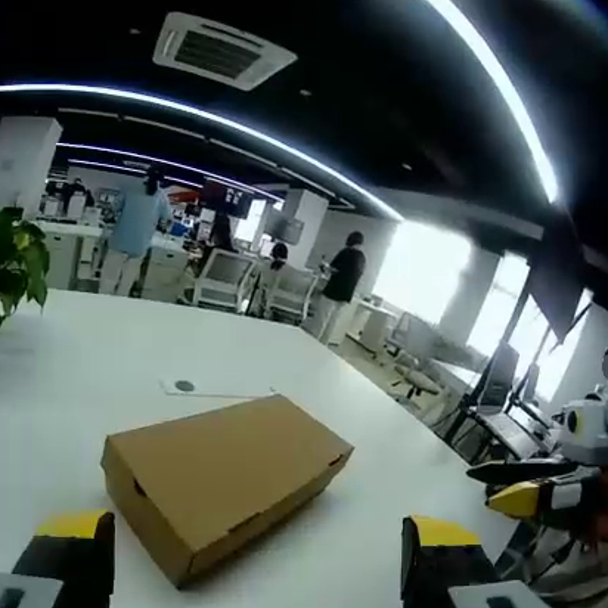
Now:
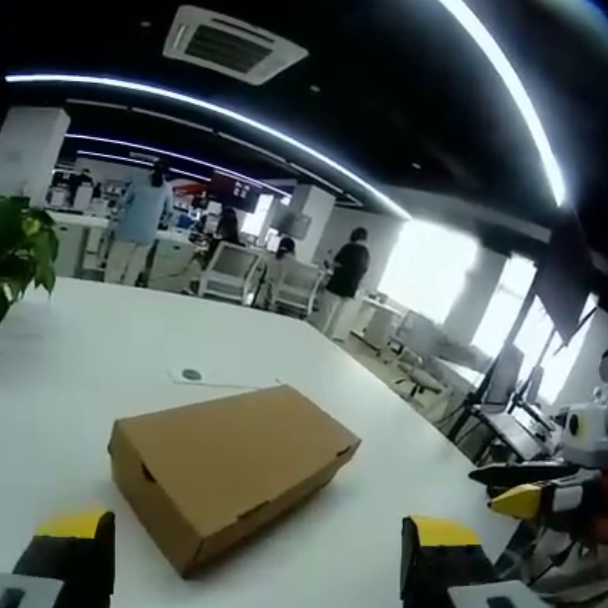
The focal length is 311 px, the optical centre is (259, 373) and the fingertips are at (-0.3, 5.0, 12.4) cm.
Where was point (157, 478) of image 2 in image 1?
[148, 494]
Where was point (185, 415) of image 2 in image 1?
[177, 428]
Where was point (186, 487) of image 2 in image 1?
[177, 501]
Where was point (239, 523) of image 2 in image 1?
[230, 536]
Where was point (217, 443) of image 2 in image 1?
[209, 456]
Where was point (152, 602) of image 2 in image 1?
out of view
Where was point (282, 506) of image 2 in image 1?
[272, 519]
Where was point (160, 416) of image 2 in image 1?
[151, 430]
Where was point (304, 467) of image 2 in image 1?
[298, 475]
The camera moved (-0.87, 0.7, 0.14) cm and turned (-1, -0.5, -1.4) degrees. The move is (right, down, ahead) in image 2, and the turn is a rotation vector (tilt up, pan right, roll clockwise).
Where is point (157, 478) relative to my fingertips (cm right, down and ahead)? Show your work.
Match in image 1: (148, 494)
Lens distortion: too large to triangulate
Estimated depth ≈ 24.8 cm
Right of the camera ≈ -8.8 cm
Down from the camera ≈ 9.1 cm
Offset = (right, down, depth) - fingertips = (-8.8, 9.1, 24.8) - (-0.3, 5.0, 12.4) = (-8.5, 4.1, 12.4) cm
Between the fingers? no
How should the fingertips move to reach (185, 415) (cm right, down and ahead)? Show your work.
Match in image 1: (177, 428)
Lens distortion: small
Without the rotation = (177, 428) rotated by (1, 0.5, 1.4) degrees = (179, 420)
Shift in x = 179 - 185 = -6 px, too small to triangulate
Estimated depth ≈ 34.0 cm
Right of the camera ≈ -8.3 cm
Down from the camera ≈ 4.6 cm
Offset = (right, down, depth) - fingertips = (-8.3, 4.6, 34.0) - (-0.3, 5.0, 12.4) = (-8.0, -0.4, 21.6) cm
Between the fingers? no
